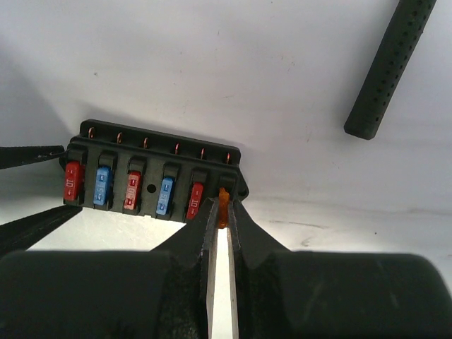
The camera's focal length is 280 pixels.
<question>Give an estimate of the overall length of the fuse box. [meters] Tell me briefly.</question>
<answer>0.113 meters or so.</answer>
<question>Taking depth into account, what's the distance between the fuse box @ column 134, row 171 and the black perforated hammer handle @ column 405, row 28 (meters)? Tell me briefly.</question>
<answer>Close to 0.167 meters.</answer>
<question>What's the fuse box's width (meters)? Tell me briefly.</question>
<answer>About 0.049 meters.</answer>
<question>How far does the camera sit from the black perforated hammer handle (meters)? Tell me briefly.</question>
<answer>Roughly 0.149 meters.</answer>
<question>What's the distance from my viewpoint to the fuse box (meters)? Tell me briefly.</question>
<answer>0.154 meters or so.</answer>
